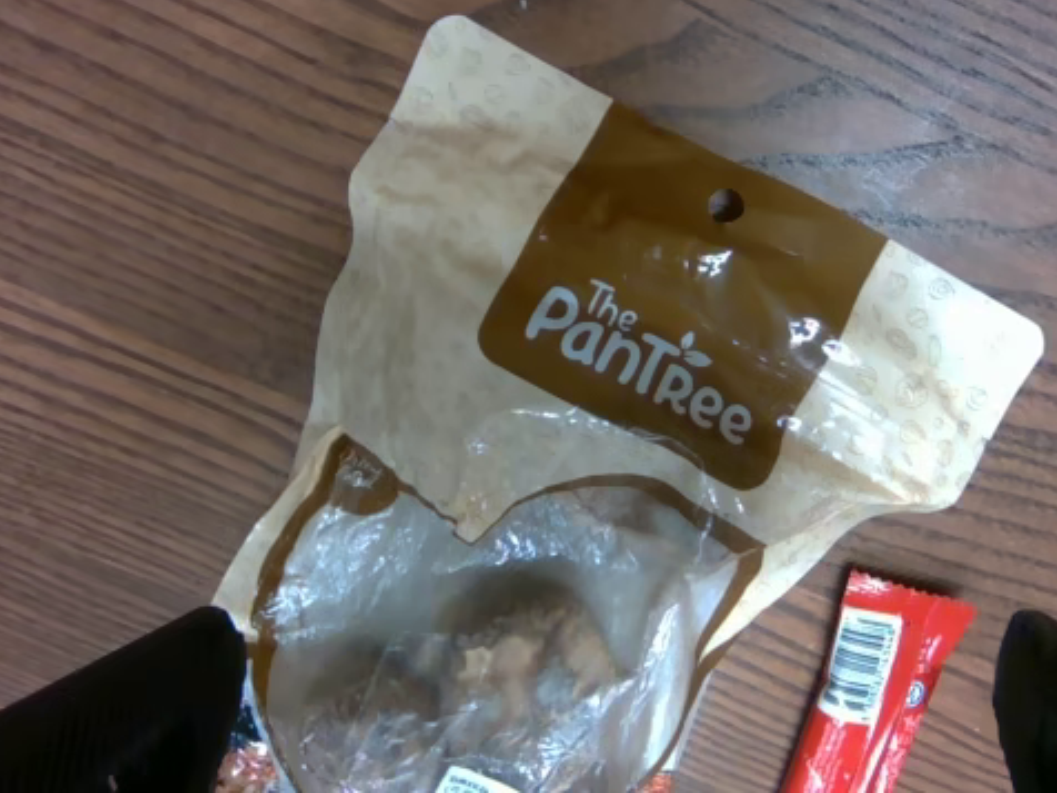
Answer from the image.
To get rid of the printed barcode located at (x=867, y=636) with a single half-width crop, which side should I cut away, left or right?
Right

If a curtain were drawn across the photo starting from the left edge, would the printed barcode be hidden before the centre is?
No

